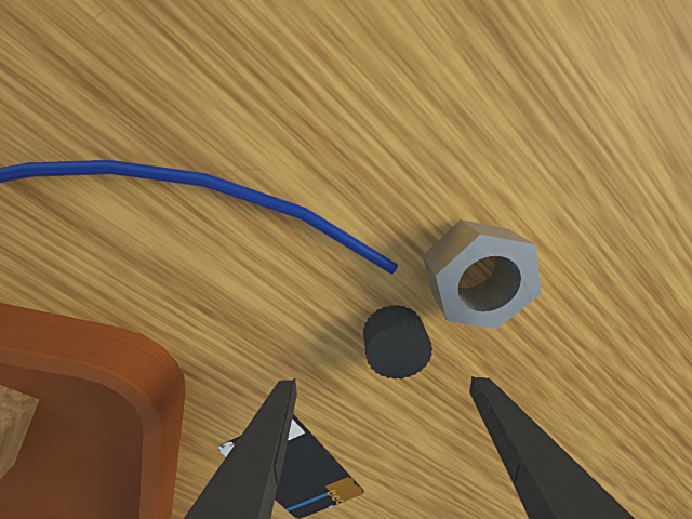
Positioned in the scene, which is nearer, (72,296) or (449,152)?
(449,152)

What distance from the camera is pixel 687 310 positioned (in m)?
0.153

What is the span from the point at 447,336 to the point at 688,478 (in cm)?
21.3

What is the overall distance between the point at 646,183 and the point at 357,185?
12.0 centimetres

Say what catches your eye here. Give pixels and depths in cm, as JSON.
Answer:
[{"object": "cap", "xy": [396, 342], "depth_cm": 13.5}, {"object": "card", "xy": [308, 475], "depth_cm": 19.4}, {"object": "nut", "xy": [493, 291], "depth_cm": 13.5}]

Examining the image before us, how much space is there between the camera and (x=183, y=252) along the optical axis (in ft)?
0.442

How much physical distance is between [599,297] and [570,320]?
0.017 metres

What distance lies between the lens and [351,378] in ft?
0.541

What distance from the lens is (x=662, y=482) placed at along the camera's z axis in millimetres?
207

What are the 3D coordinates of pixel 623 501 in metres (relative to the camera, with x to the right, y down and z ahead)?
(0.193, 0.168, 0.214)

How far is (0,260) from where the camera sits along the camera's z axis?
134 millimetres

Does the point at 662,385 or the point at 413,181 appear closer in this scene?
the point at 413,181

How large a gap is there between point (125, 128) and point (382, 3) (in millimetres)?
102

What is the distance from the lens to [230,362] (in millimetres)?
159

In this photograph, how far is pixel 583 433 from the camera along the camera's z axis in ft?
0.610

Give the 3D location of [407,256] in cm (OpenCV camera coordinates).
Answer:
(2.7, -0.1, 13.8)

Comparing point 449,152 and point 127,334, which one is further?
point 127,334

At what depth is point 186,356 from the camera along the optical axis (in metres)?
0.157
